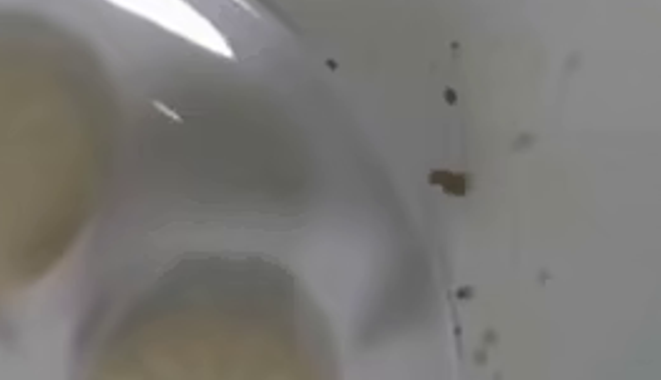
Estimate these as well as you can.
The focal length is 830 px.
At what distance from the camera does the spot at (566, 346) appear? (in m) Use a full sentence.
The camera is separated from the spot at (566, 346) by 0.303 metres.
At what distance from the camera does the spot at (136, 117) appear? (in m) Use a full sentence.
The camera is separated from the spot at (136, 117) by 0.252 metres.
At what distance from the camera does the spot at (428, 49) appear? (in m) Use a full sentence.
The camera is separated from the spot at (428, 49) by 0.295 metres.
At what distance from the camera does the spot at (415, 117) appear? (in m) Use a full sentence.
The camera is separated from the spot at (415, 117) by 0.292 metres.
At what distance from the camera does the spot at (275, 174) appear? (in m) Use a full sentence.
The camera is separated from the spot at (275, 174) by 0.264 metres.
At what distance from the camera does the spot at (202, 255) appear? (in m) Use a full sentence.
The camera is separated from the spot at (202, 255) by 0.258 metres.
